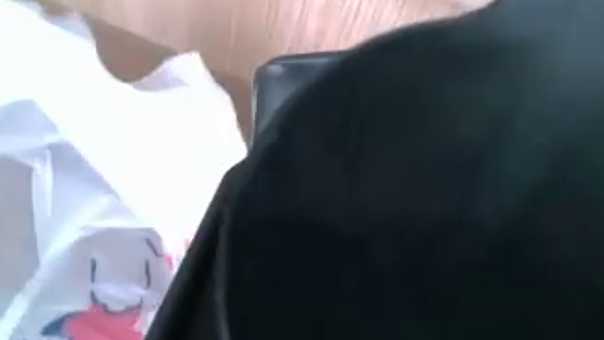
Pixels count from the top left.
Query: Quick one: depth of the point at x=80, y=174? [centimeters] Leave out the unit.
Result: 37.2
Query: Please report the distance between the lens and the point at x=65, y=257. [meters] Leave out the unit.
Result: 0.352
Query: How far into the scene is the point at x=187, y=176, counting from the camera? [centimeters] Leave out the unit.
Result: 32.5
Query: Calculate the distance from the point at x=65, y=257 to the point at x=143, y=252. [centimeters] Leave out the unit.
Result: 4.5
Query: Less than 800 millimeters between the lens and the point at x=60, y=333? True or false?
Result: True.
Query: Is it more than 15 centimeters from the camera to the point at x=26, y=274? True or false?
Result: True.
